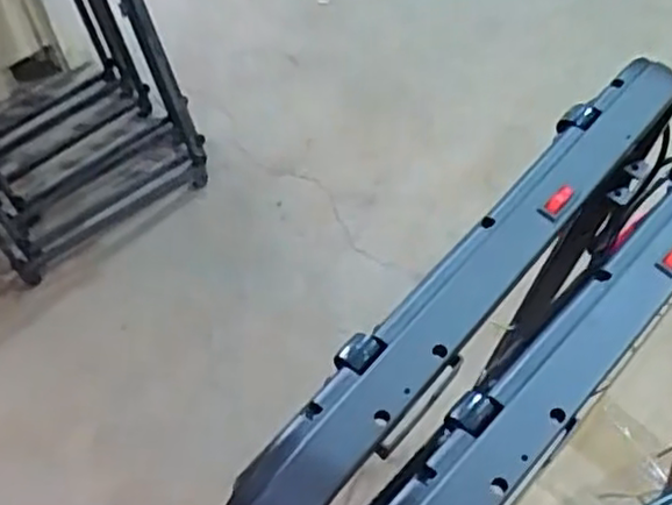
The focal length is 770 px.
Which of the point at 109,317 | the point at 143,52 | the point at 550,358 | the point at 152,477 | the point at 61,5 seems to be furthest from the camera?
the point at 61,5

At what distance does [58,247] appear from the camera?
1823 mm

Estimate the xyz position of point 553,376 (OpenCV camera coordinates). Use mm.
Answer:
(115, 65, 394)

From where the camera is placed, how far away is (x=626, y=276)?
42.9cm

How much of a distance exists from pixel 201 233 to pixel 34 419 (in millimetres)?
561

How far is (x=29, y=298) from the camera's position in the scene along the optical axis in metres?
1.763

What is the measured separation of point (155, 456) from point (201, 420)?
0.372ft

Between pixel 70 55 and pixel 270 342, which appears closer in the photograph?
pixel 270 342

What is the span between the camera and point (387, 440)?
1.289 ft

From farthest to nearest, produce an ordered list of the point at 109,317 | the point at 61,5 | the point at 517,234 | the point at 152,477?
the point at 61,5, the point at 109,317, the point at 152,477, the point at 517,234

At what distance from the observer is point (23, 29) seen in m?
2.147

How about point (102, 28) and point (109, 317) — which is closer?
point (109, 317)

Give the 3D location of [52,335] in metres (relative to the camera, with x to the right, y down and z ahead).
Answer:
(-0.602, 0.182, 1.700)

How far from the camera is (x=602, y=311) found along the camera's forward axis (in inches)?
16.31

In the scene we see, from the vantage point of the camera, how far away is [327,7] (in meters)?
2.386

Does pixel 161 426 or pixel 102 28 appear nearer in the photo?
pixel 161 426

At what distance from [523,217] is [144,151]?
1684 mm

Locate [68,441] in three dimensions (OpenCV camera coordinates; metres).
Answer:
(-0.538, 0.384, 1.579)

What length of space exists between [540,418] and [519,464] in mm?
28

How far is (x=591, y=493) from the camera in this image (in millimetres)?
485

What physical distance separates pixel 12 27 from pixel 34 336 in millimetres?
894

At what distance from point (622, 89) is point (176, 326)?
51.65 inches

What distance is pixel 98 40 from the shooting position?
2134mm
